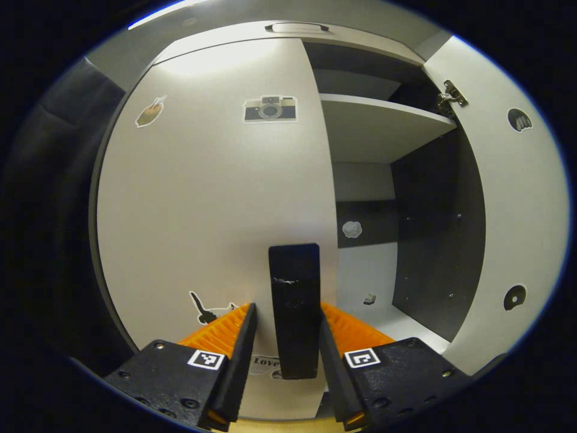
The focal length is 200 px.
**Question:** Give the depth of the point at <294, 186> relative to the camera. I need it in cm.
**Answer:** 14.3 centimeters

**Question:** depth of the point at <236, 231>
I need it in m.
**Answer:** 0.140 meters

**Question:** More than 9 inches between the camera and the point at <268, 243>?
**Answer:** No

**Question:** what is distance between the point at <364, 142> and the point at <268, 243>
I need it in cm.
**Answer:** 28.1 centimeters

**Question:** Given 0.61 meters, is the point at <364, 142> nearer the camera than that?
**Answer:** Yes

